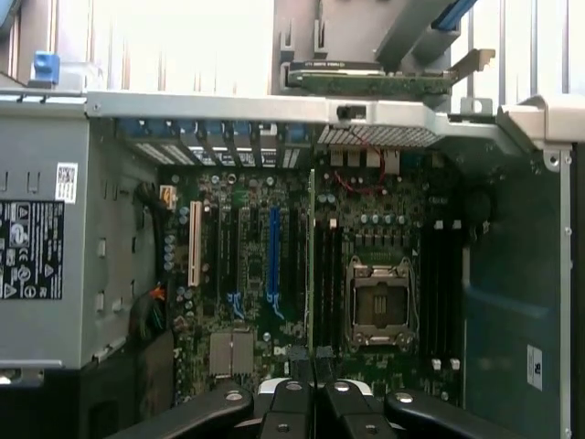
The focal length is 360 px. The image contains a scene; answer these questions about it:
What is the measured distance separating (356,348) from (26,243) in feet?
1.017

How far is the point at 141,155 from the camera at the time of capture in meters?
0.320

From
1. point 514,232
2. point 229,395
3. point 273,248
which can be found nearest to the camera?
point 229,395

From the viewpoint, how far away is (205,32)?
40.5cm

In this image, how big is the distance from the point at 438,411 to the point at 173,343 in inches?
12.38

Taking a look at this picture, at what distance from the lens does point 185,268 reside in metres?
0.377

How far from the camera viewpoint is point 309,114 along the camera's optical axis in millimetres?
238

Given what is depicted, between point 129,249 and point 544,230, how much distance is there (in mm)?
332

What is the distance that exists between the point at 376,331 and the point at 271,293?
120mm

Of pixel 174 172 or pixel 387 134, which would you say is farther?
pixel 174 172

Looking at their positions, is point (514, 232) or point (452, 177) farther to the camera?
point (452, 177)

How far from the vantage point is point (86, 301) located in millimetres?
237

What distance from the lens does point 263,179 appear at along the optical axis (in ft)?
1.267

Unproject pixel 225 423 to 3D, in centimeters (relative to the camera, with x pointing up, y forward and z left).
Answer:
(-4.6, 8.3, 1.5)

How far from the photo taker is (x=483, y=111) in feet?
0.864

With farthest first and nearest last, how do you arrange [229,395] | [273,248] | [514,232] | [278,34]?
1. [278,34]
2. [273,248]
3. [514,232]
4. [229,395]

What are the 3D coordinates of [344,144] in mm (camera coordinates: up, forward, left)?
(77, 354, -52)

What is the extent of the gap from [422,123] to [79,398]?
28.8cm

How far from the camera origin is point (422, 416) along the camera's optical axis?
8.4 centimetres

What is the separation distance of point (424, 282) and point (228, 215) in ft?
0.735

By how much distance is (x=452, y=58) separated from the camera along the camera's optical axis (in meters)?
0.423

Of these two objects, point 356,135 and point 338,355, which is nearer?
point 356,135

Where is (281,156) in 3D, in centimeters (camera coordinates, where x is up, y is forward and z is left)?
(6.0, 32.2, 0.9)
